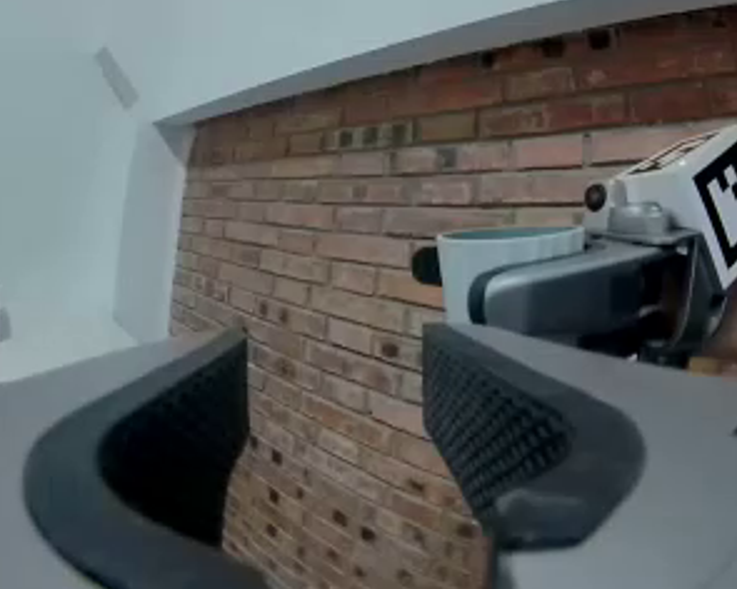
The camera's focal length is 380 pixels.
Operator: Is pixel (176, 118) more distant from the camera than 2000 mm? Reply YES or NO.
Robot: NO
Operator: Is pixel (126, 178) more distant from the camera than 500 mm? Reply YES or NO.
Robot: YES
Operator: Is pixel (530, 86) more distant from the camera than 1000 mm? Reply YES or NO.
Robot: NO
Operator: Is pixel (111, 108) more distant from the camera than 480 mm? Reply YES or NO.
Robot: YES
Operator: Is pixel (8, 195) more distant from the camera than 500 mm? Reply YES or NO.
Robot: YES
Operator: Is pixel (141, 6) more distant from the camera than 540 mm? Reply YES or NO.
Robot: YES
